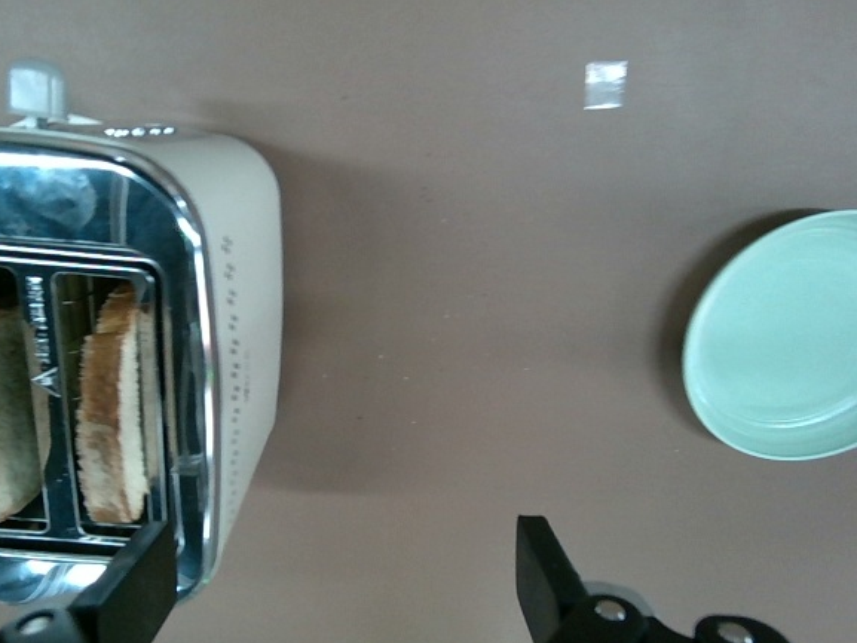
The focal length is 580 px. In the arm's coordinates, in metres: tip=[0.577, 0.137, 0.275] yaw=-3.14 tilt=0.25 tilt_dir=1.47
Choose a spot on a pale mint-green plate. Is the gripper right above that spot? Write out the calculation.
Pale mint-green plate: pixel (770, 355)
Where the gripper would land: (381, 271)
Error right in the image ≈ 0.300 m
Error up in the image ≈ -0.069 m
Image right, in the arm's axes = (cos(yaw), sin(yaw)) = (cos(-3.14), sin(-3.14)) = (-1.000, -0.002)
Image up, in the arm's axes = (-sin(yaw), cos(yaw)) = (0.002, -1.000)
Move = error right × image right + error up × image up = 0.300 × (-1.000, -0.002) + (-0.069) × (0.002, -1.000) = (-0.300, 0.068) m
Goal = tip + move = (0.577, 0.137) + (-0.300, 0.068) = (0.277, 0.205) m
Distance to move = √((-0.300)² + 0.068²) = 0.308 m
Lined up (within 0.02 m)? 0.308 ≥ 0.02, so no
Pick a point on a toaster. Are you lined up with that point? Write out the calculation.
Toaster: pixel (43, 214)
Where the gripper would land: (381, 271)
Error right in the image ≈ -0.131 m
Error up in the image ≈ 0.076 m
Image right, in the arm's axes = (cos(yaw), sin(yaw)) = (cos(-3.14), sin(-3.14)) = (-1.000, -0.002)
Image up, in the arm's axes = (-sin(yaw), cos(yaw)) = (0.002, -1.000)
Move = error right × image right + error up × image up = -0.131 × (-1.000, -0.002) + 0.076 × (0.002, -1.000) = (0.131, -0.076) m
Goal = tip + move = (0.577, 0.137) + (0.131, -0.076) = (0.708, 0.061) m
Distance to move = √(0.131² + (-0.076)²) = 0.151 m
Lined up (within 0.02 m)? 0.151 ≥ 0.02, so no
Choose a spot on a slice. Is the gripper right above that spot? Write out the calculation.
Slice: pixel (109, 441)
Where the gripper would land: (381, 271)
Error right in the image ≈ -0.102 m
Error up in the image ≈ -0.009 m
Image right, in the arm's axes = (cos(yaw), sin(yaw)) = (cos(-3.14), sin(-3.14)) = (-1.000, -0.002)
Image up, in the arm's axes = (-sin(yaw), cos(yaw)) = (0.002, -1.000)
Move = error right × image right + error up × image up = -0.102 × (-1.000, -0.002) + (-0.009) × (0.002, -1.000) = (0.102, 0.009) m
Goal = tip + move = (0.577, 0.137) + (0.102, 0.009) = (0.679, 0.146) m
Distance to move = √(0.102² + 0.009²) = 0.102 m
Lined up (within 0.02 m)? 0.102 ≥ 0.02, so no
